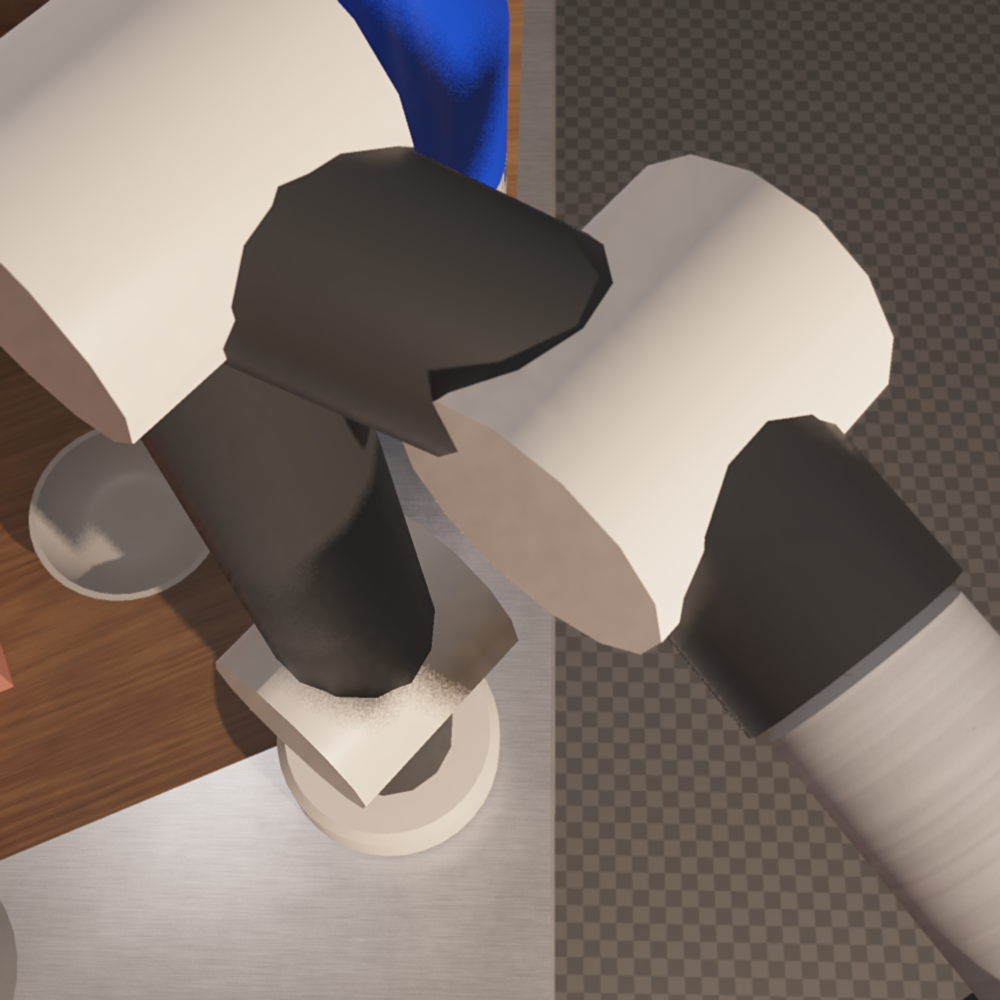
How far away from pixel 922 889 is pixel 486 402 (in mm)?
127

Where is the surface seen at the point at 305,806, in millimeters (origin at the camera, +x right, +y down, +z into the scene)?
(-83, 130, 596)

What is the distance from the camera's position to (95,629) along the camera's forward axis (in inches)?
25.99

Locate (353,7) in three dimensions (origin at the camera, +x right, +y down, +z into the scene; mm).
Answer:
(-49, -165, 471)

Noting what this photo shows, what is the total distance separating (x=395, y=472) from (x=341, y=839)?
18.5cm

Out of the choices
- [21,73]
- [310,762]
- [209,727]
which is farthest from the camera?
[209,727]

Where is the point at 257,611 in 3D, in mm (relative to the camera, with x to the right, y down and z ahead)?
(-72, 33, 414)

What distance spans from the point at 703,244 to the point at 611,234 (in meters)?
0.020

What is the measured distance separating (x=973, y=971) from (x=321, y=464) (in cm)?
18.4

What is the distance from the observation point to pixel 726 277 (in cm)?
27.9

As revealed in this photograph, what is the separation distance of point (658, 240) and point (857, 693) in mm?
98

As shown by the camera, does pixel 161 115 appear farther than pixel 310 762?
No

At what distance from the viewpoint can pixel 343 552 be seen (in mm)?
383

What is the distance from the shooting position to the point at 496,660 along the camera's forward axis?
0.502m

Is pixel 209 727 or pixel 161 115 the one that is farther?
pixel 209 727

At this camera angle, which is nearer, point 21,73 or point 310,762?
point 21,73

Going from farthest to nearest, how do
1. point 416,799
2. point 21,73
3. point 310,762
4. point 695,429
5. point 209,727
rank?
point 209,727 > point 416,799 > point 310,762 > point 695,429 > point 21,73

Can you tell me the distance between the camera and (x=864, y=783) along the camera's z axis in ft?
0.897

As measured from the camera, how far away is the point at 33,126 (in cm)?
24.5

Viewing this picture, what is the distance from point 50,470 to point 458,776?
0.247 meters

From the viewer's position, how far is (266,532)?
0.361 metres

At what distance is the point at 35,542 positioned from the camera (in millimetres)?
654

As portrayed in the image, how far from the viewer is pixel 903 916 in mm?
1332
